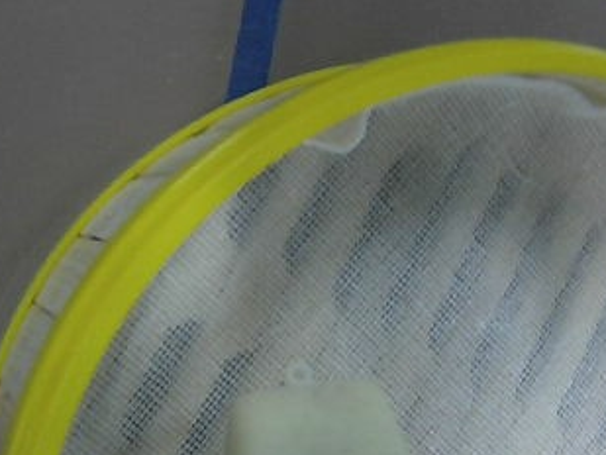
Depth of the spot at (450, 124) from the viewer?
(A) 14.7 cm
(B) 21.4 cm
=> (B)
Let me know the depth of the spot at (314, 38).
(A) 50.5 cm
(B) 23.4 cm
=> (B)
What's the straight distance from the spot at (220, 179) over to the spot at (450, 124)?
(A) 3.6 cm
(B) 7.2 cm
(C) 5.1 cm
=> (B)
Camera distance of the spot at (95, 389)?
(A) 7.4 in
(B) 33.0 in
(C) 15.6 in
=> (A)
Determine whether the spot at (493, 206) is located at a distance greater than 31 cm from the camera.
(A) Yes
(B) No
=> (B)
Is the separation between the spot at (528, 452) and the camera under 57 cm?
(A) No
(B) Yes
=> (B)
